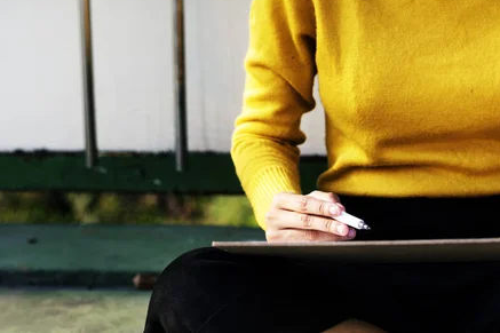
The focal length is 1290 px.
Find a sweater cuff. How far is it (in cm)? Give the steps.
Position in the image: (270, 189)
Edges: (253, 211), (290, 169)
Size in the image = √((290 − 253)² + (211 − 169)²) = 56 px
Actual size ≈ 6.8 cm
Depth = focal length × actual size ÷ size in the image = 1290 × 6.8 ÷ 56 = 156.6 cm
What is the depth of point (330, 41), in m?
1.64
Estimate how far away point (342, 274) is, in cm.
148.6
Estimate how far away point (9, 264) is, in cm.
223.8
